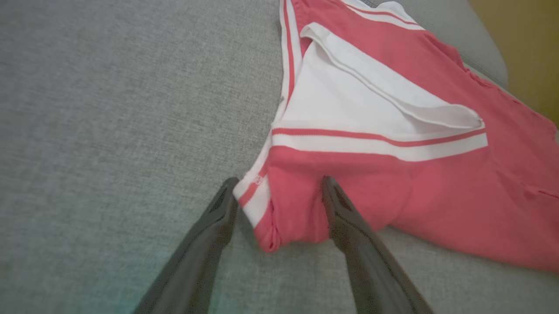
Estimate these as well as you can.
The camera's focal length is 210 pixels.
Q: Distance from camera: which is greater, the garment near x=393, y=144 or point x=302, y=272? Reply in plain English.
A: From the camera's viewpoint, the farther of the garment near x=393, y=144 and point x=302, y=272 is the garment near x=393, y=144.
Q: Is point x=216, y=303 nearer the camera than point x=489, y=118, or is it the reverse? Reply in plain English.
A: Point x=216, y=303 and point x=489, y=118 differ in depth, and the closer of them is point x=216, y=303.
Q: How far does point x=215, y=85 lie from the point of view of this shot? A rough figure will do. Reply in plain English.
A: Along the camera's viewing axis, point x=215, y=85 is 5 inches out.
